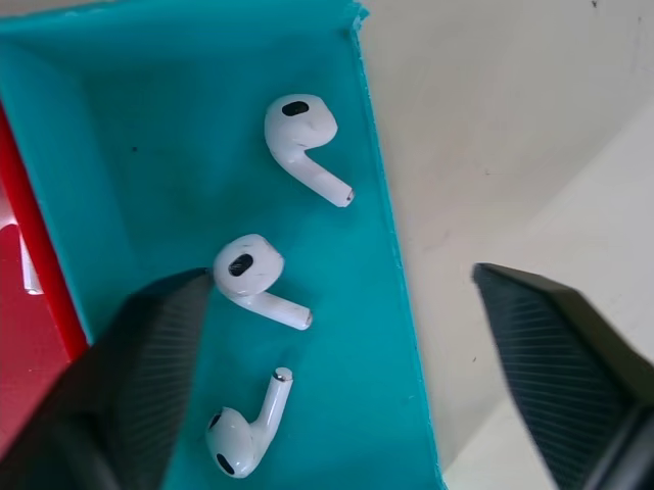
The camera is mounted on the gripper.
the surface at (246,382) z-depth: 123mm
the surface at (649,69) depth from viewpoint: 133mm
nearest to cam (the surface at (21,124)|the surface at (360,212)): the surface at (21,124)
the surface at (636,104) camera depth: 134mm
